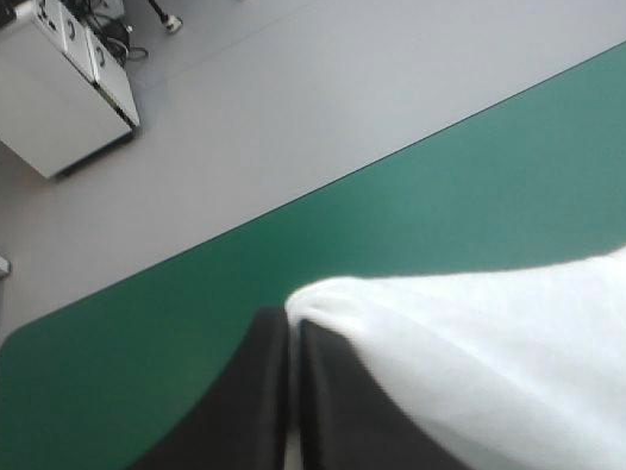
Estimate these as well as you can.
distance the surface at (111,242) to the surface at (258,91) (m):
0.78
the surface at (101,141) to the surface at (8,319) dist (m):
0.72
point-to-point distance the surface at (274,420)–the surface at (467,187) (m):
0.55
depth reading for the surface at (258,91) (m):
2.22
